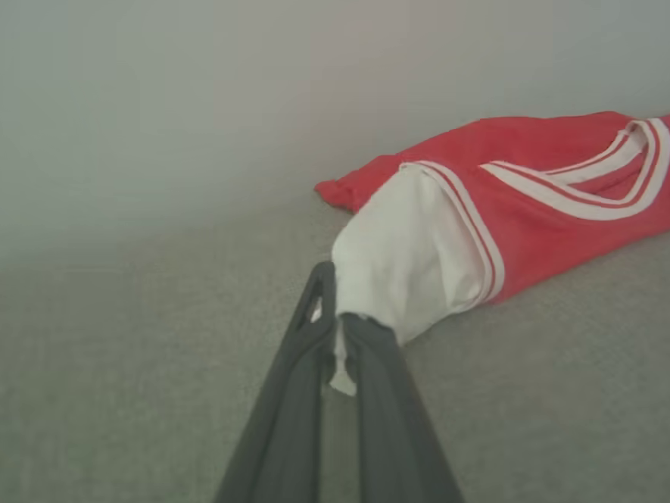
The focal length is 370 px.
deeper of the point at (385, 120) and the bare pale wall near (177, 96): The point at (385, 120).
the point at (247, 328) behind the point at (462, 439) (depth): 5.1 centimeters.
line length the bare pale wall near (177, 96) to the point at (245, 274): 25.8 centimeters.
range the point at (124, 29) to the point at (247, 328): 31.4 centimeters.
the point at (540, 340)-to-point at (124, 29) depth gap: 16.2 centimeters.
